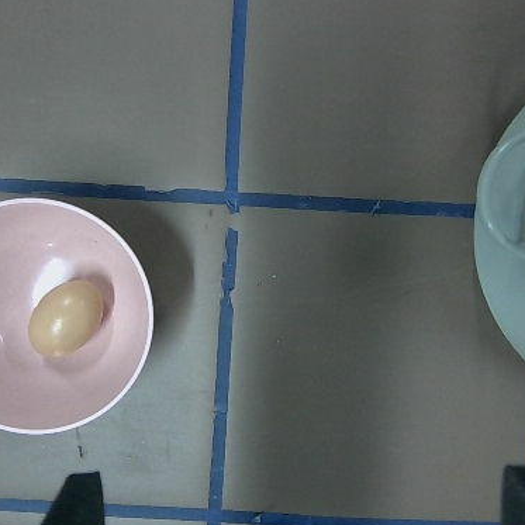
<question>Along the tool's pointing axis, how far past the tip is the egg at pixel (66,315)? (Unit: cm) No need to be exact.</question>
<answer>Something like 28 centimetres.</answer>
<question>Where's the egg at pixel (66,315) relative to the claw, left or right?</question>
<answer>Left for the egg at pixel (66,315).</answer>
